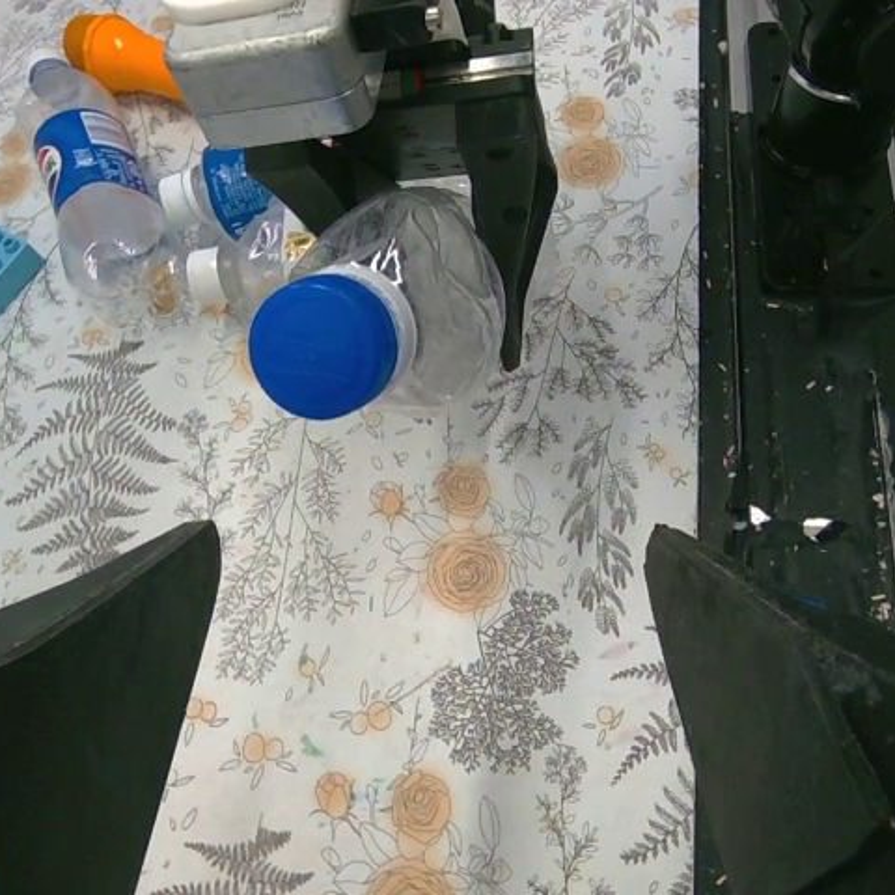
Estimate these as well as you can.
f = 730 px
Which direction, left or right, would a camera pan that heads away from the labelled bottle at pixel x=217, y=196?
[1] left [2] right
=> [2]
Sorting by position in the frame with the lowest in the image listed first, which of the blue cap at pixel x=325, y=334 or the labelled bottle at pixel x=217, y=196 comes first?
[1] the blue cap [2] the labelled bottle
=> [1]
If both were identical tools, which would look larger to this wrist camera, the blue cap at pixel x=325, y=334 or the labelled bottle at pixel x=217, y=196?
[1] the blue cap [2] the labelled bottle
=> [1]
